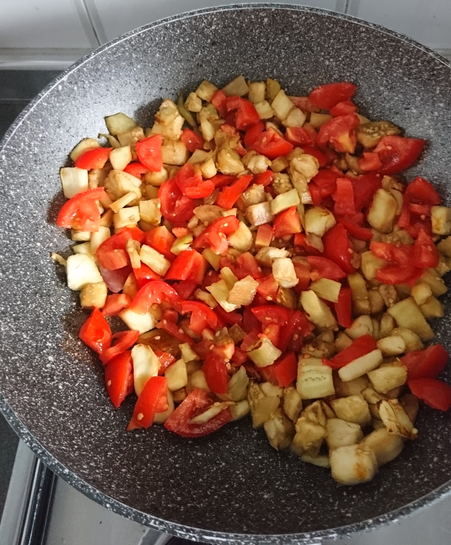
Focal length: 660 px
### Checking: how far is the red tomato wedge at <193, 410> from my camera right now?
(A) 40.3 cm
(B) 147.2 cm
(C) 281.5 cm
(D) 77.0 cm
(A)

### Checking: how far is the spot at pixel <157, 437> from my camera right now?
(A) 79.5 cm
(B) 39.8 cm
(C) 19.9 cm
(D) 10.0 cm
(B)

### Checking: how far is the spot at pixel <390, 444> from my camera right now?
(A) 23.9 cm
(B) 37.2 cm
(B)

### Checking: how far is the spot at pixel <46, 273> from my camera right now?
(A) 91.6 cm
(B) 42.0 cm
(B)

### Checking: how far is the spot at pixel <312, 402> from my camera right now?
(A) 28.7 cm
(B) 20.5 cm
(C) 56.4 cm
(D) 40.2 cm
(D)

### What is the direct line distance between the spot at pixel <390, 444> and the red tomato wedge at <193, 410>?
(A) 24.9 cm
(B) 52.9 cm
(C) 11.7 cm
(C)

